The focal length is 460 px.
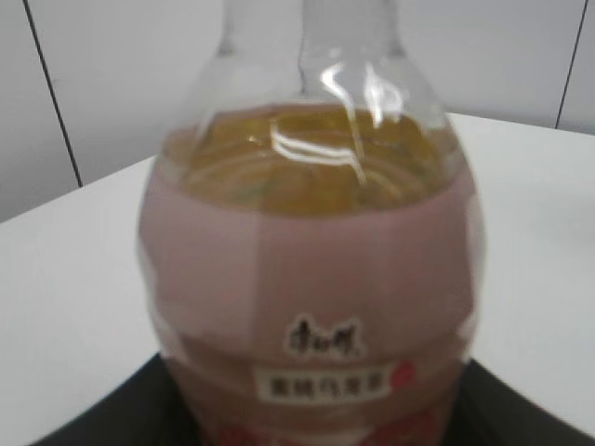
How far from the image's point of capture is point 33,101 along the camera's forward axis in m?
0.495

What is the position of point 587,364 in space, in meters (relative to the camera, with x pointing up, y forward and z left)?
(-0.091, 0.267, -0.168)

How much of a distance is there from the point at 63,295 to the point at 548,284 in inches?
13.86

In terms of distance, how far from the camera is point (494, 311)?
0.308 m

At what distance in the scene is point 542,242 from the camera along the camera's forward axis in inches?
14.65

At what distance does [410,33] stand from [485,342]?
51.1 centimetres

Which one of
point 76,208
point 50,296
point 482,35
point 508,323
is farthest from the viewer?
point 482,35

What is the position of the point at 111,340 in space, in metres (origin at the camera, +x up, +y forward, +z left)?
(-0.086, 0.299, 0.121)

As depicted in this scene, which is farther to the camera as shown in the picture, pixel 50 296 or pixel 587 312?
pixel 50 296

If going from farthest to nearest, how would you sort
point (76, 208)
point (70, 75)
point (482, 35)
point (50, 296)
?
point (482, 35), point (70, 75), point (76, 208), point (50, 296)

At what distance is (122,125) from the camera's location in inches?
23.11

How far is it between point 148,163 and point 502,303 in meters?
0.409

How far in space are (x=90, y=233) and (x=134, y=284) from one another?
0.100 m

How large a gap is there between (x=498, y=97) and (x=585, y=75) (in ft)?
0.337

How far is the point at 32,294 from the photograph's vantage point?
0.345 meters

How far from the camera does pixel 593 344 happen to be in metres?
0.280

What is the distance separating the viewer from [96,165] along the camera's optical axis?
57.2 centimetres

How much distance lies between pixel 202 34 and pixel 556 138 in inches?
18.69

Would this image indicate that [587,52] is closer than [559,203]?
No

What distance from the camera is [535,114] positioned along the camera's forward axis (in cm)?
60.0

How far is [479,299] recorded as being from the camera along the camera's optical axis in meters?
0.318

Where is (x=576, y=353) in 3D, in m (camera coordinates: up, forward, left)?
(-0.087, 0.275, -0.166)
